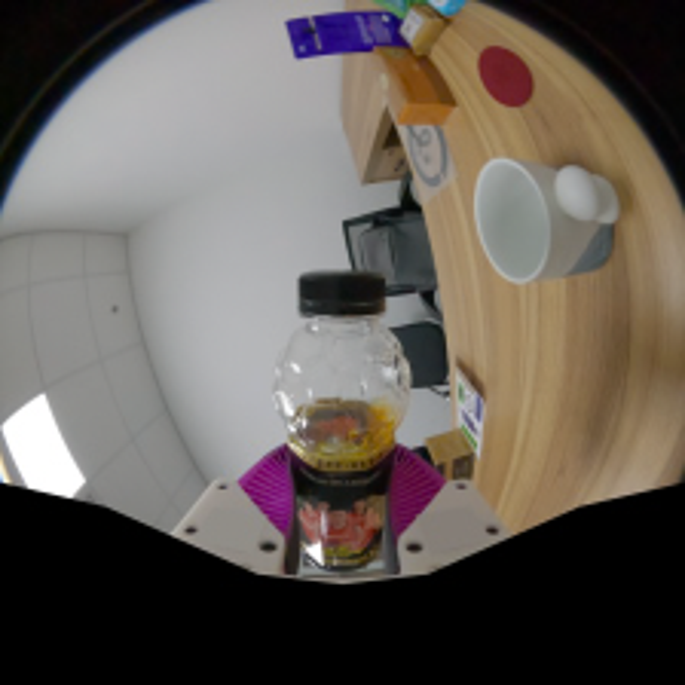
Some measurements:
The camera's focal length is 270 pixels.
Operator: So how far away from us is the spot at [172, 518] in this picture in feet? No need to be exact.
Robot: around 5 feet
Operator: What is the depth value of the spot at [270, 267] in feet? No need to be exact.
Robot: around 5 feet
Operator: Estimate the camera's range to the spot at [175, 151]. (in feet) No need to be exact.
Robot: around 3 feet
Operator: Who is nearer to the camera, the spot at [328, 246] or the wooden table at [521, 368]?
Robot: the wooden table at [521, 368]
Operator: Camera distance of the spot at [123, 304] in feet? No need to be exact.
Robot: around 5 feet
